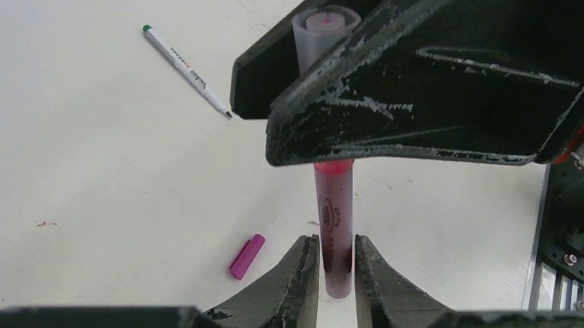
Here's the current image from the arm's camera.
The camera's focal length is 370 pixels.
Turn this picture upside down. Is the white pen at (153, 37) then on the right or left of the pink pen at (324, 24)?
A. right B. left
A

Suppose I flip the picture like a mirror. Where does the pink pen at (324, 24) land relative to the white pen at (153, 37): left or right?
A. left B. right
A

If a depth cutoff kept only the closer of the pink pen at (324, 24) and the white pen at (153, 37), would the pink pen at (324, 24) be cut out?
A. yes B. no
B

